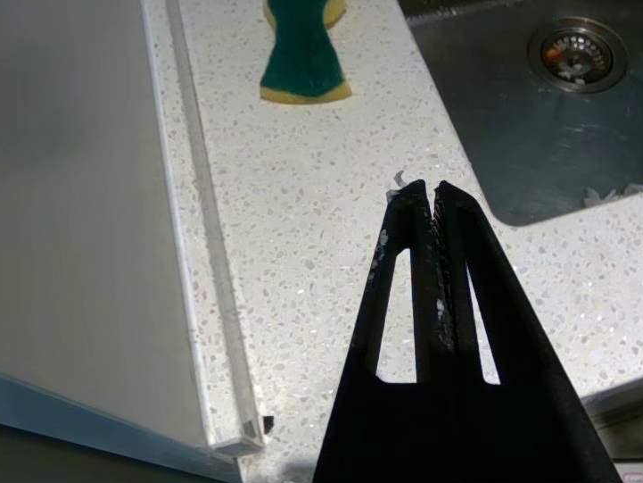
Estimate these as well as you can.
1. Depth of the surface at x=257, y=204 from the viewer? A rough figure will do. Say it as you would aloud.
thirty-five centimetres
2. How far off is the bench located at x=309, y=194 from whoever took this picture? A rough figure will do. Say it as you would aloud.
thirty-five centimetres
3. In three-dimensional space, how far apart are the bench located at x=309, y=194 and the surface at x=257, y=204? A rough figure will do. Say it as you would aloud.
three centimetres
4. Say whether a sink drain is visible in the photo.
Yes, it is.
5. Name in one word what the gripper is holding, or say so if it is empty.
Nothing
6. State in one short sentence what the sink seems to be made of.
The sink seems to be made of stainless steel.
